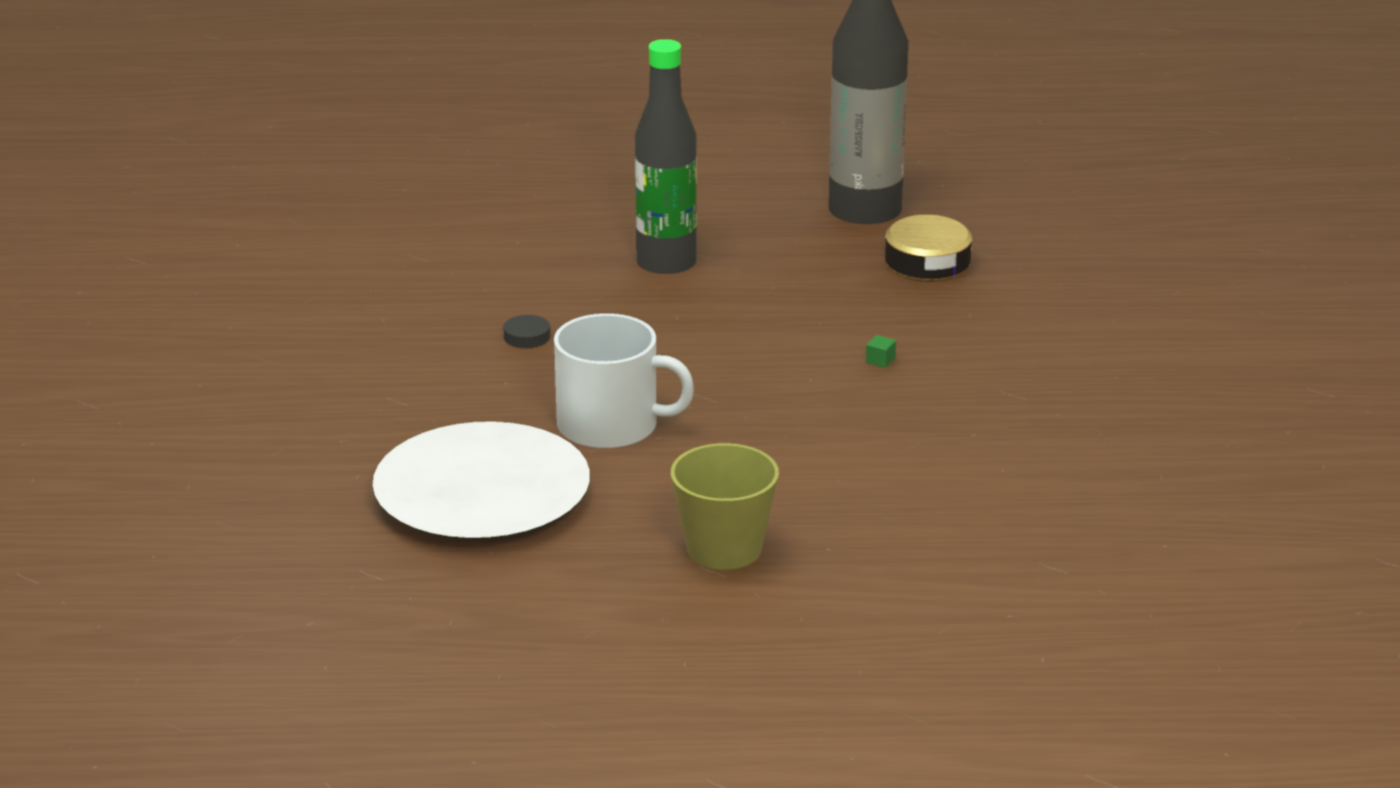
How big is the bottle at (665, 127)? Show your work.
Physical size ≈ 23.7 cm
Edges: (665, 40), (665, 273)
Apparent size = 273 - 40 = 233 px
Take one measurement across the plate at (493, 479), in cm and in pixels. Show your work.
Physical size ≈ 18.4 cm
Edges: (374, 479), (588, 479)
Apparent size = 588 - 374 = 214 px
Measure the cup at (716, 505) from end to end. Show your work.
Physical size ≈ 10.6 cm
Edges: (704, 565), (730, 444)
Apparent size = √((730 - 704)² + (565 - 444)²) = 124 px
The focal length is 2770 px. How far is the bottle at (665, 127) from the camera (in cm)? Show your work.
Distance from the camera = focal length × physical size / apparent size = 2770 × 23.7 / 233 = 281.8 cm
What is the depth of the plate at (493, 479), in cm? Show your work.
Distance from the camera = focal length × physical size / apparent size = 2770 × 18.4 / 214 = 238.2 cm
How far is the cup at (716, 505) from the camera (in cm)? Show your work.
Distance from the camera = focal length × physical size / apparent size = 2770 × 10.6 / 124 = 236.8 cm
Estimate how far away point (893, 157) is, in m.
2.810
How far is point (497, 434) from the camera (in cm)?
245.4
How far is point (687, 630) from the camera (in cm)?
222.1
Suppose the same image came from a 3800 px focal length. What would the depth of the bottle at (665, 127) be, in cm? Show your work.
Distance from the camera = focal length × physical size / apparent size = 3800 × 23.7 / 233 = 386.5 cm
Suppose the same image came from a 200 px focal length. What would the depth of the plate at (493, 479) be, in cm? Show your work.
Distance from the camera = focal length × physical size / apparent size = 200 × 18.4 / 214 = 17.2 cm
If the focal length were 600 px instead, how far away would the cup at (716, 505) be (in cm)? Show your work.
Distance from the camera = focal length × physical size / apparent size = 600 × 10.6 / 124 = 51.3 cm
